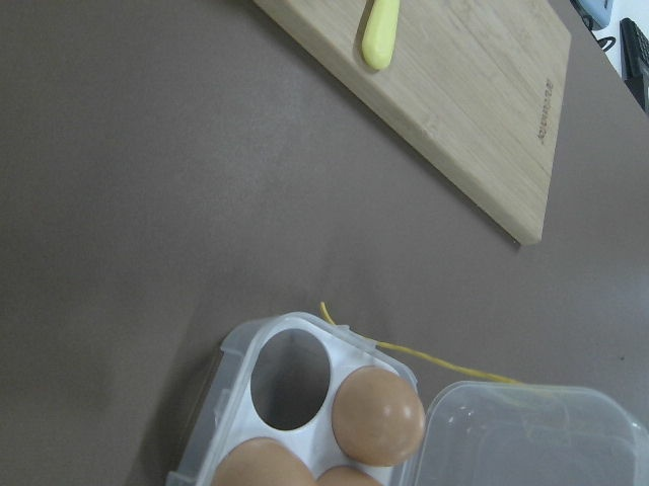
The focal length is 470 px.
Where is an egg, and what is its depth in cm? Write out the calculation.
Pixel: (377, 414)
Edges: (378, 368), (378, 465)
Size in the image = 465 − 368 = 97 px
True size ≈ 4.2 cm
Depth = focal length × true size ÷ size in the image = 470 × 4.2 ÷ 97 = 20.4 cm
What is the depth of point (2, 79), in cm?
18.1
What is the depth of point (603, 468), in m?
0.18
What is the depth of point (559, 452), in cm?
20.0
